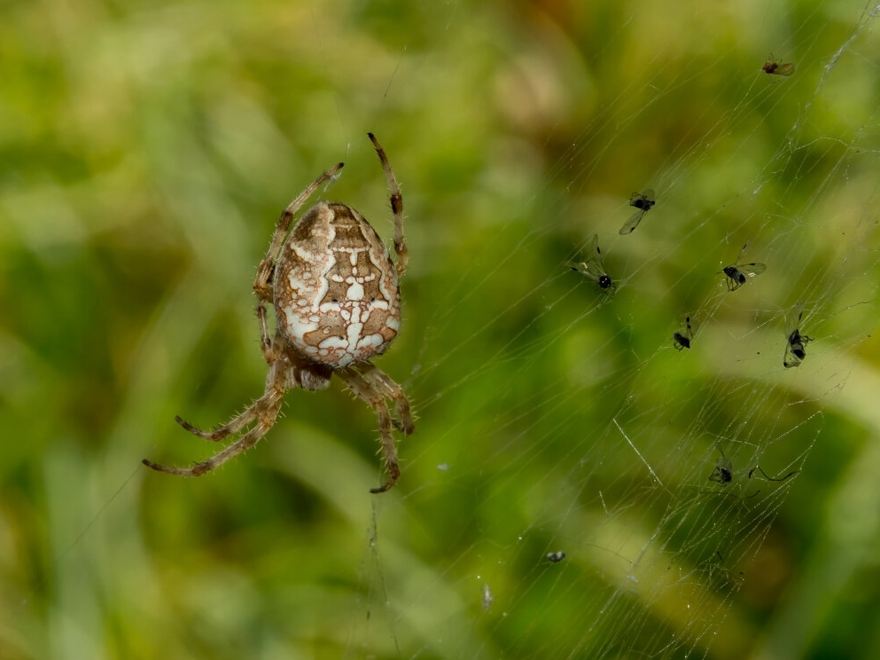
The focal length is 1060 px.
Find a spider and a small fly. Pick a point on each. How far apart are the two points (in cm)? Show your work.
Spider: at (323, 320), depth ≈ 7.0 cm
Small fly: at (795, 340), depth ≈ 6.8 cm
Gap across the image ≈ 3.1 cm
Depth gap = 7.0 − 6.8 = 0.2 cm
Straight-line distance = √(gap across the image² + depth gap²) = √(3.1² + 0.2²) = 3.1 cm
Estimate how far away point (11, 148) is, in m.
0.088
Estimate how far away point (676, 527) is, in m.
0.071
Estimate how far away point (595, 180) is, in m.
0.083
